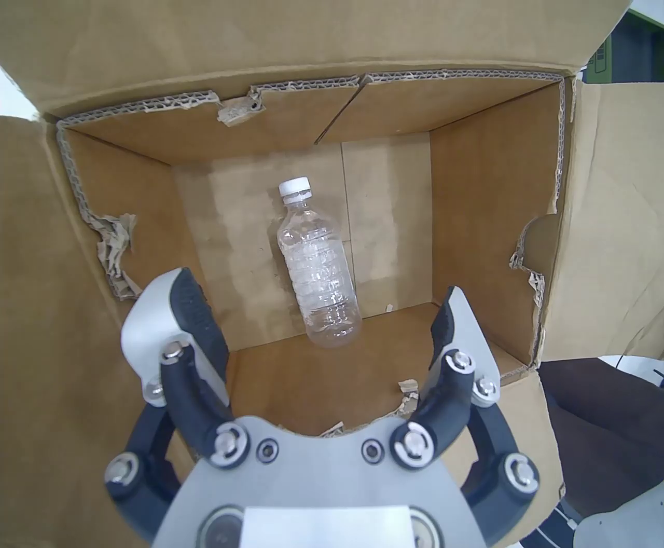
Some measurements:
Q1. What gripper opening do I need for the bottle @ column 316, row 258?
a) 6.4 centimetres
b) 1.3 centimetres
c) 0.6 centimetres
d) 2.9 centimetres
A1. a

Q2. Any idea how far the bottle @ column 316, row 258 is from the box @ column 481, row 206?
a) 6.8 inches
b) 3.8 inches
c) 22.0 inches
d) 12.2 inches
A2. a

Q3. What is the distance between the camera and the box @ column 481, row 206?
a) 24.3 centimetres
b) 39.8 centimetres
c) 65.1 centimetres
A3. a

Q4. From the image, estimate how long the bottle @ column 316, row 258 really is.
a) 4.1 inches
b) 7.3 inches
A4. b

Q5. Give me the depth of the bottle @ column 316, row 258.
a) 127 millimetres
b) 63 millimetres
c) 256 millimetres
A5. c

